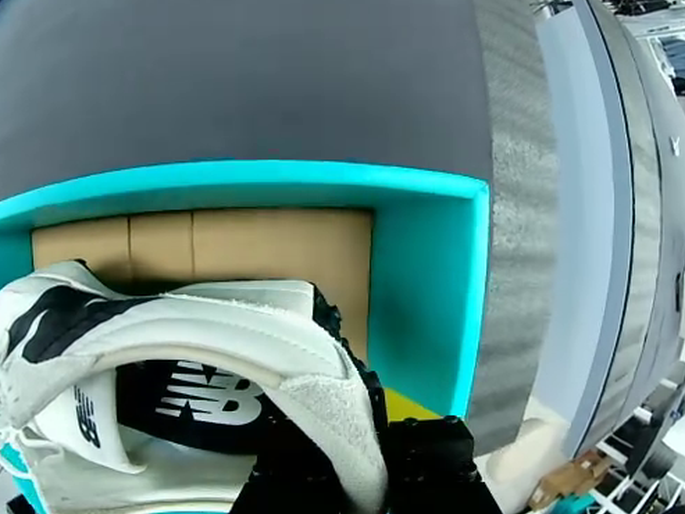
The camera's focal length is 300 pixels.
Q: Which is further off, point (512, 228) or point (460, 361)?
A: The farther one is point (512, 228).
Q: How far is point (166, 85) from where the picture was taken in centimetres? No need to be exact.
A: It's roughly 20 centimetres from the lens.
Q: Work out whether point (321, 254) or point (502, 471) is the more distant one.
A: Point (502, 471) sits farther back.
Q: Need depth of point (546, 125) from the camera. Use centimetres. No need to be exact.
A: 28 centimetres or so.
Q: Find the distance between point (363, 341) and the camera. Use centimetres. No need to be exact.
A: Estimated at 25 centimetres.
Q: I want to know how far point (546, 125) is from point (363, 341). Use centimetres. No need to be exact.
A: Estimated: 35 centimetres.
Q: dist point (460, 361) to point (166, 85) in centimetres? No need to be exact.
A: 30 centimetres or so.
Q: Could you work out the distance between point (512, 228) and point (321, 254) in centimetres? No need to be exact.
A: Approximately 21 centimetres.
